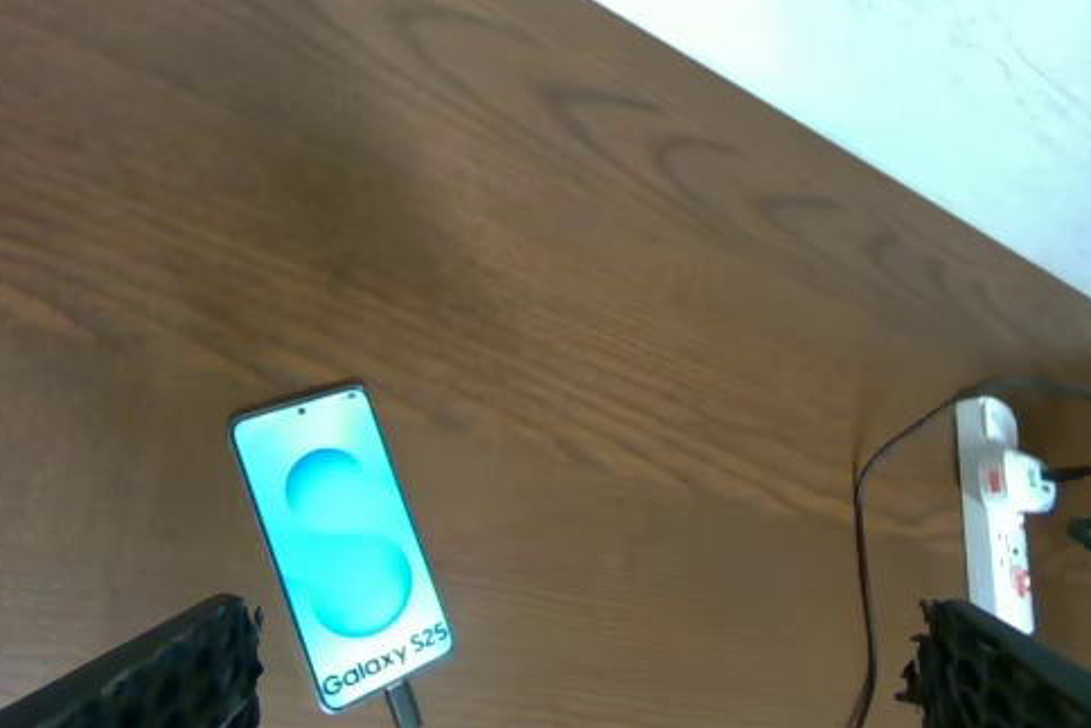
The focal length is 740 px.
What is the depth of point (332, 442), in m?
0.37
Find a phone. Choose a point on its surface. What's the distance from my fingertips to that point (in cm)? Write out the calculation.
Where the fingertips would meet: pixel (578, 641), depth: about 9.5 cm
Phone: pixel (341, 537), depth: about 35.7 cm
Forward = object depth - fingertip depth = 35.7 - 9.5 = 26.2 cm
Right of the fingertips: about -11.8 cm
Down from the fingertips: about 4.2 cm
Straight-line distance = sqrt(forward^2 + right^2 + down^2) = sqrt(26.2^2 + (-11.8)^2 + 4.2^2) = 29.0 cm
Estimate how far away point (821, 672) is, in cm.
51.0
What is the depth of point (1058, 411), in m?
0.78
